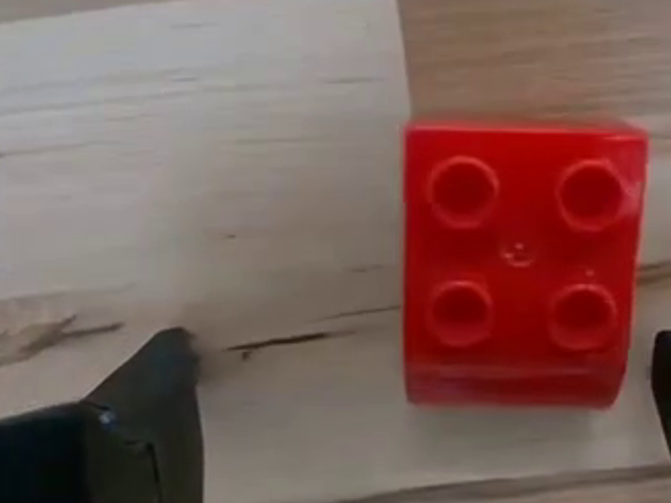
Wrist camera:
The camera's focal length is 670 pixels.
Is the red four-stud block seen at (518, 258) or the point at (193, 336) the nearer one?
the red four-stud block seen at (518, 258)
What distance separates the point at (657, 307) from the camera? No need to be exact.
109 millimeters
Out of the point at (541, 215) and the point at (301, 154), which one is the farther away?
the point at (301, 154)
